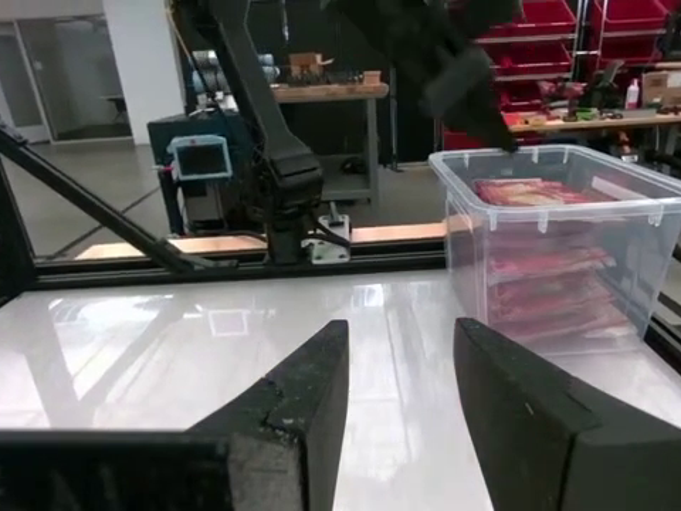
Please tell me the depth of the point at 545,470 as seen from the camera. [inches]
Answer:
The depth of the point at 545,470 is 2.5 in.
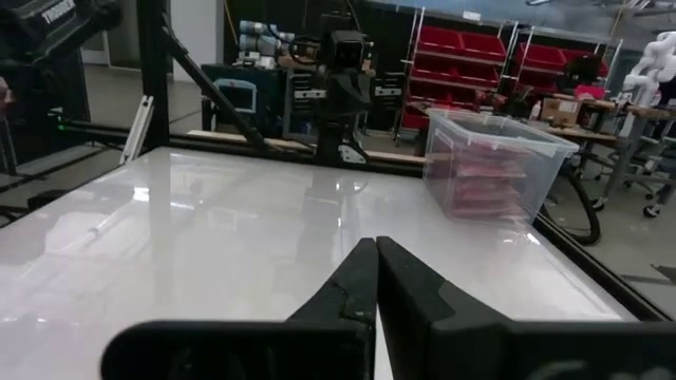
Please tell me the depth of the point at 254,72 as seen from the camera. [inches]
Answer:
The depth of the point at 254,72 is 99.3 in.
